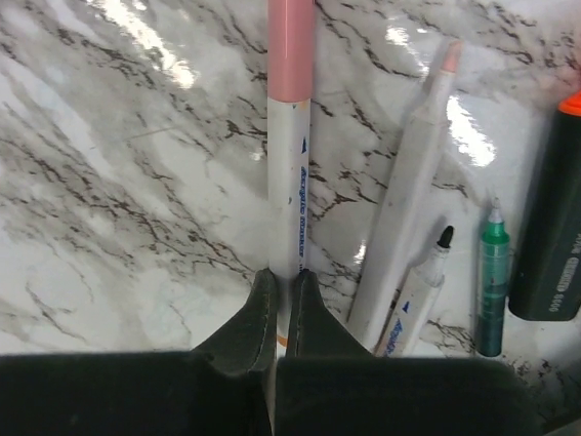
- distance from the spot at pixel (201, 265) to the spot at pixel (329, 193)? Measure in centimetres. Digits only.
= 5.7
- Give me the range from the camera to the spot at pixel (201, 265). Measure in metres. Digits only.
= 0.153
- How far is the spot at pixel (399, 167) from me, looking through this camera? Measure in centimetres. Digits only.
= 12.2
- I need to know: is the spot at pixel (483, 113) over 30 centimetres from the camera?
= no
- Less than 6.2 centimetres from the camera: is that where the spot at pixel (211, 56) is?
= no
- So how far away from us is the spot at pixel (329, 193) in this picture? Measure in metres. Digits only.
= 0.135
